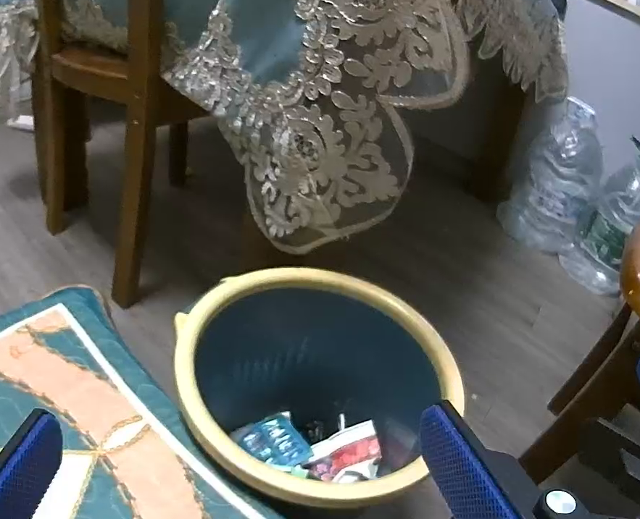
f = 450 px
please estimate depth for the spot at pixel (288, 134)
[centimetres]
I'd estimate 41.7 cm.
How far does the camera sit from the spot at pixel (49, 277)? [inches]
About 29.1 in from the camera.
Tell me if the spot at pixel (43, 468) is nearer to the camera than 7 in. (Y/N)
Y
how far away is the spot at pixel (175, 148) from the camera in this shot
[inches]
42.6 in.
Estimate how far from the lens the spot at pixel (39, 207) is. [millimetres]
It's about 924 mm away.
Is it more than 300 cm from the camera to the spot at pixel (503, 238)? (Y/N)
N
